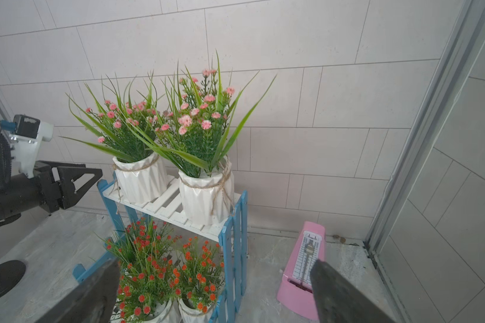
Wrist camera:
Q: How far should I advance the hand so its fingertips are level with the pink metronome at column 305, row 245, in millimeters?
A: Something like 220 mm.
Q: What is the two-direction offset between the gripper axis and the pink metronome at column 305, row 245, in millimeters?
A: Shift 180 mm to the right and 244 mm down.
